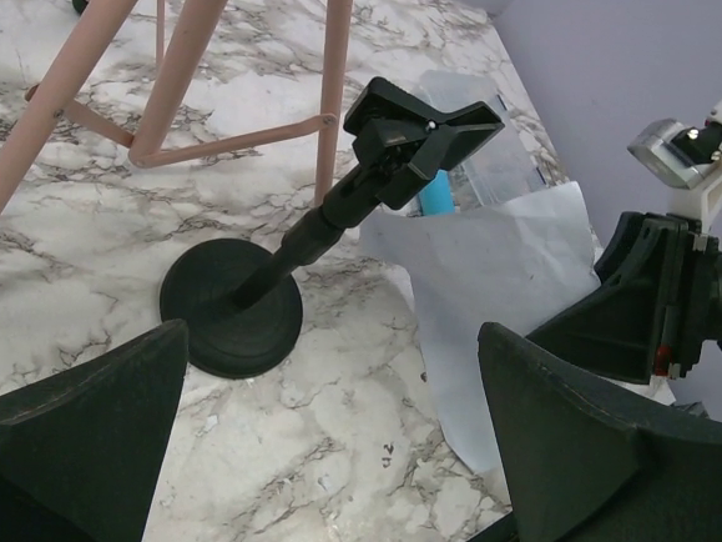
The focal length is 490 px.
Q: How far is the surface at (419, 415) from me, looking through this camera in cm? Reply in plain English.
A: Around 44 cm.
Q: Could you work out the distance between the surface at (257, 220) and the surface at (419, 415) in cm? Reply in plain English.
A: 22 cm
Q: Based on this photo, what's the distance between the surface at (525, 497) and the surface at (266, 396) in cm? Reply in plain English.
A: It's about 28 cm.
